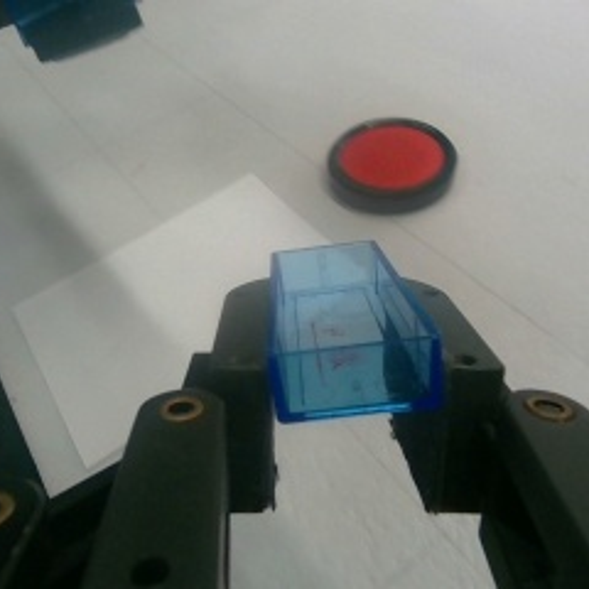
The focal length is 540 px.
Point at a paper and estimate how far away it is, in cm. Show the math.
Position in the image: (116, 325)
Opposite edges: (49, 389), (323, 235)
Span in the image = √((323 - 49)² + (389 - 235)²) = 314 px
Physical span ≈ 14.9 cm
Distance from the camera = focal length · physical span / span in the image = 540 · 14.9 / 314 = 25.6 cm
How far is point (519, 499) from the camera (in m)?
0.066
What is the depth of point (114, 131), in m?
0.359
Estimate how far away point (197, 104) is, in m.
0.367
